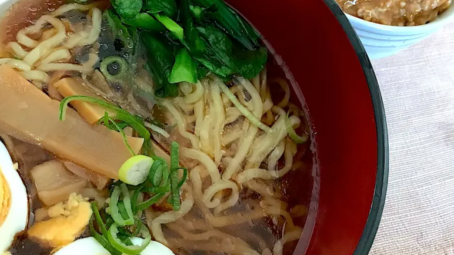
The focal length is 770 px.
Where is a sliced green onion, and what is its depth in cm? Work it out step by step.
Position in the image: (116, 111)
Endpoints: (64, 98), (149, 131)
Size in the image = √((149 − 64)² + (131 − 98)²) = 91 px
True size ≈ 3.0 cm
Distance from the camera = focal length × true size ÷ size in the image = 770 × 3.0 ÷ 91 = 25.4 cm
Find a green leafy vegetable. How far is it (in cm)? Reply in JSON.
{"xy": [184, 27], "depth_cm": 26.9}
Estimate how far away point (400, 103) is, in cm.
31.0
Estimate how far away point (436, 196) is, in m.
0.293
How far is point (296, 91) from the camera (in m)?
0.278
